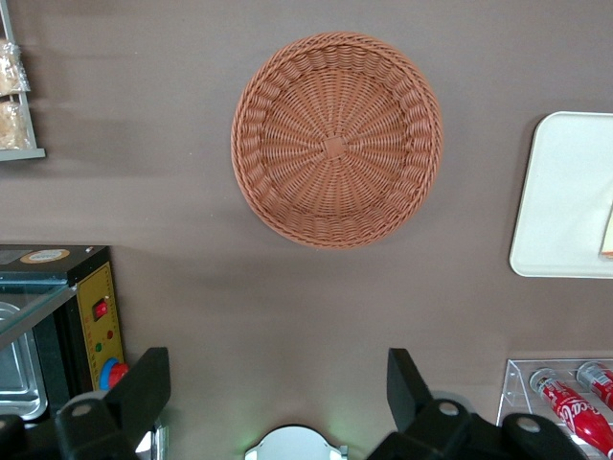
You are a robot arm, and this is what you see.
Checking: how far is the reddish-brown basket from my camera right now? Give it in centimeters.
54.5 cm
width of the reddish-brown basket? Give it in centimeters.
28.9 cm
